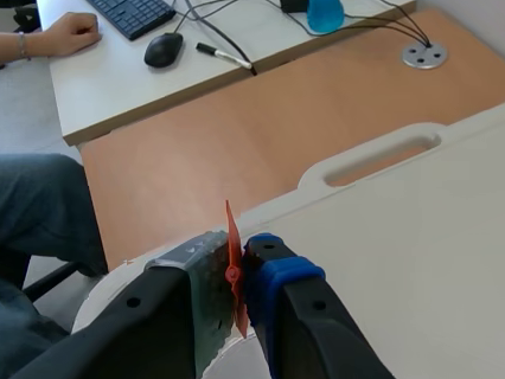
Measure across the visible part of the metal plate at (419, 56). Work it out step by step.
Real size ~ 7.4 cm
Edges: (402, 55), (447, 55)
Size in pixels = 447 - 402 = 45 px
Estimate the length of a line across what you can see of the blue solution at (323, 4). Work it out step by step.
Real size ~ 5.5 cm
Edges: (309, 4), (340, 4)
Size in pixels = 340 - 309 = 31 px
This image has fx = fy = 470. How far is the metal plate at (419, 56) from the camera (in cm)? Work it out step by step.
Distance from the camera = focal length * real size / size in pixels = 470 * 7.4 / 45 = 77.3 cm
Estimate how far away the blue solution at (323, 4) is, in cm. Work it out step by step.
Distance from the camera = focal length * real size / size in pixels = 470 * 5.5 / 31 = 83.4 cm
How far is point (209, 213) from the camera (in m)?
0.658
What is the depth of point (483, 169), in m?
0.351
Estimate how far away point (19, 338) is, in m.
0.866
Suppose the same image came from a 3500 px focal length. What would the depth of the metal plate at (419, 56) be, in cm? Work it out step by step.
Distance from the camera = focal length * real size / size in pixels = 3500 * 7.4 / 45 = 575.6 cm
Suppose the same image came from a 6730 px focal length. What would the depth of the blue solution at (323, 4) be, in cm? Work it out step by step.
Distance from the camera = focal length * real size / size in pixels = 6730 * 5.5 / 31 = 1194.0 cm
